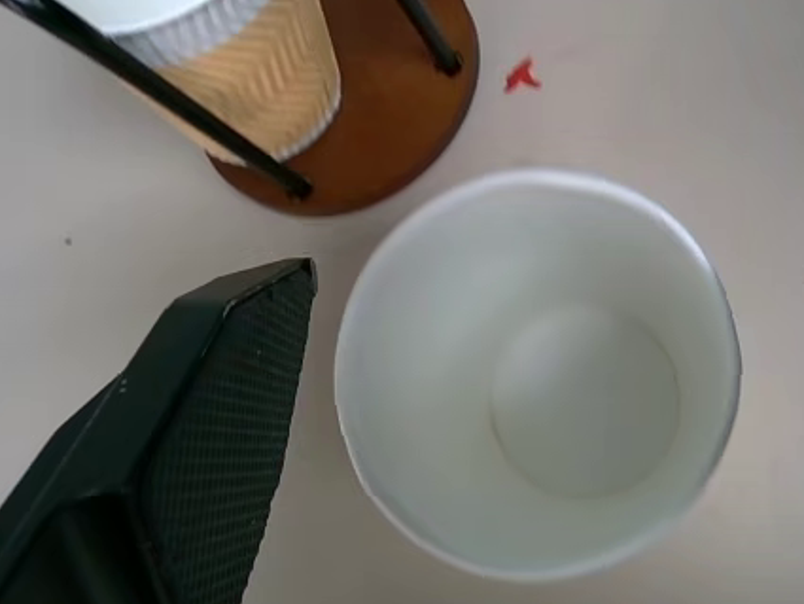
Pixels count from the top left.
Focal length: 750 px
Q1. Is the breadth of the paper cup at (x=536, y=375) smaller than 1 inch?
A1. no

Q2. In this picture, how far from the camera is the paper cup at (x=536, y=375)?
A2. approximately 21.8 centimeters

